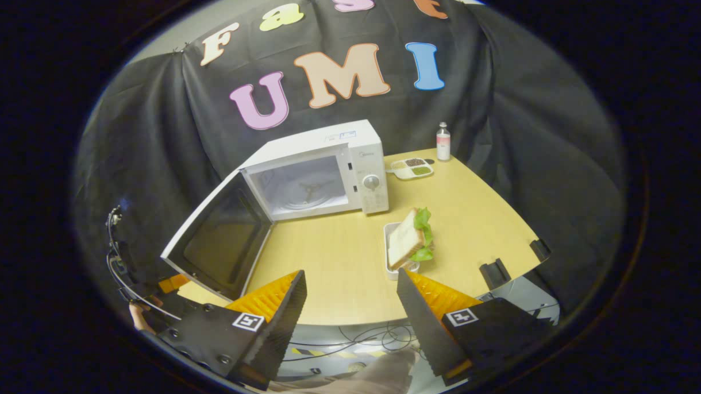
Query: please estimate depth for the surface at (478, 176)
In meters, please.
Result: 0.855 meters
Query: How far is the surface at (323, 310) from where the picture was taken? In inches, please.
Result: 12.6 inches
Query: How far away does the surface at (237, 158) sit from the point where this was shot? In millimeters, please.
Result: 816 millimeters
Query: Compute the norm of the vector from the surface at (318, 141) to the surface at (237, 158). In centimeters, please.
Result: 58.8 centimeters
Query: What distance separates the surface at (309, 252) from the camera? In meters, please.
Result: 0.471 meters
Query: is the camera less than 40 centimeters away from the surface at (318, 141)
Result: no
